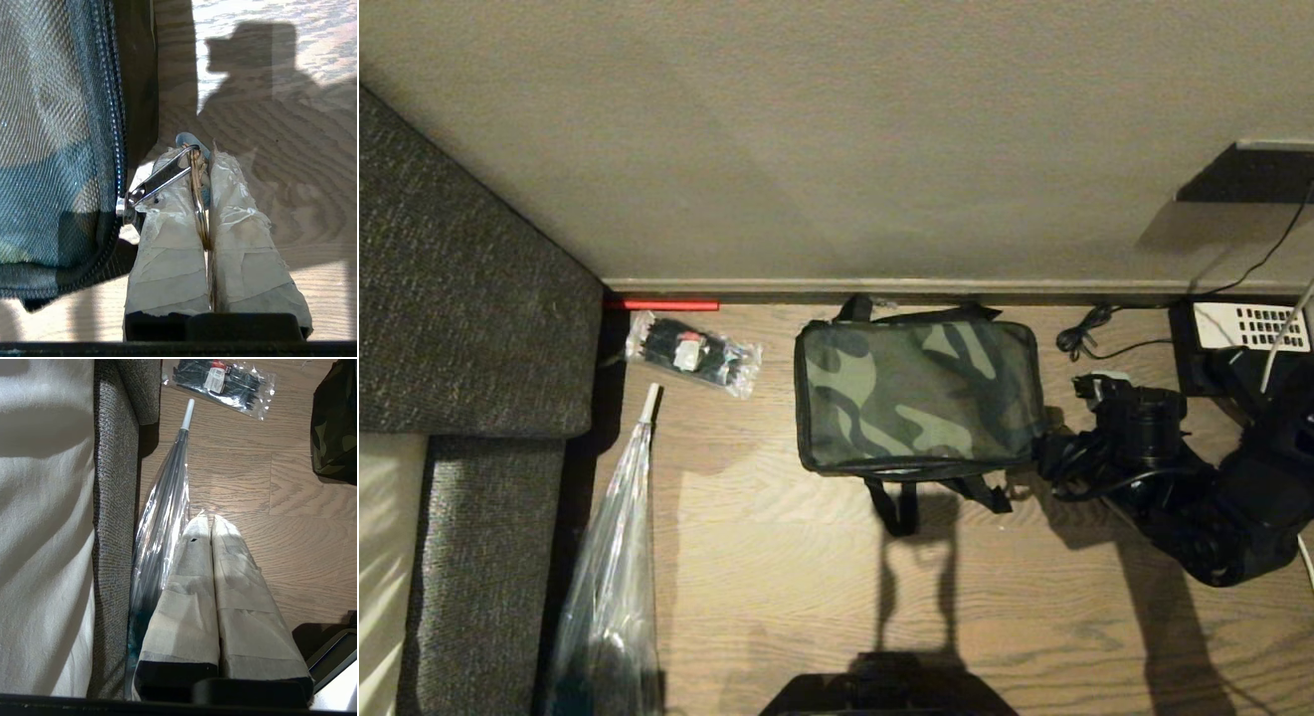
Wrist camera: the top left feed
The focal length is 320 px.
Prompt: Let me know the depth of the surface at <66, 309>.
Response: 33.7 centimetres

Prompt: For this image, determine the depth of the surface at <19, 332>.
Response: 34.9 centimetres

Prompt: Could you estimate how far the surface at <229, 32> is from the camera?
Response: 24.4 centimetres

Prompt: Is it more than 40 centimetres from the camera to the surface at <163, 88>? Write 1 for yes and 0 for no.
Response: 0

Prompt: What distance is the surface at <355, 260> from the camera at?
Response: 30.7 centimetres

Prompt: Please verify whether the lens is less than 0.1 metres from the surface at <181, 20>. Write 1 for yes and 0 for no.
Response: 0

